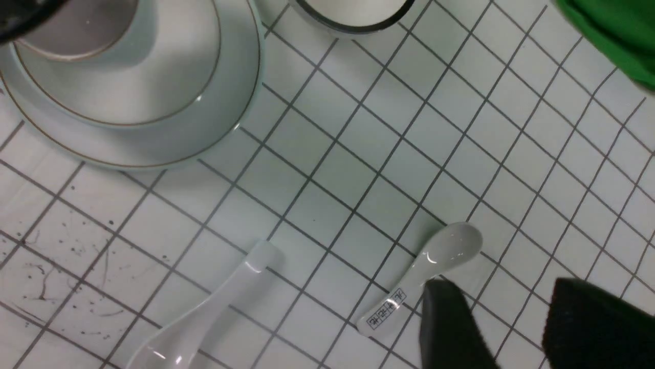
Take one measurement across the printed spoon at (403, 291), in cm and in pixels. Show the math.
True size ~ 13.2 cm
Opposite edges: (359, 331), (474, 227)
Size in pixels = sqrt((474 - 359)**2 + (331 - 227)**2) = 155 px
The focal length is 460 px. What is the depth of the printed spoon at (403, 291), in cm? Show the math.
Distance from the camera = focal length * true size / size in pixels = 460 * 13.2 / 155 = 39.2 cm
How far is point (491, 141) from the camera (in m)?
0.44
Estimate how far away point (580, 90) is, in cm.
47.2
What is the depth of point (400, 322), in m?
0.41
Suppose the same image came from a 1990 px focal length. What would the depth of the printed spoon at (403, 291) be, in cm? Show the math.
Distance from the camera = focal length * true size / size in pixels = 1990 * 13.2 / 155 = 169.5 cm
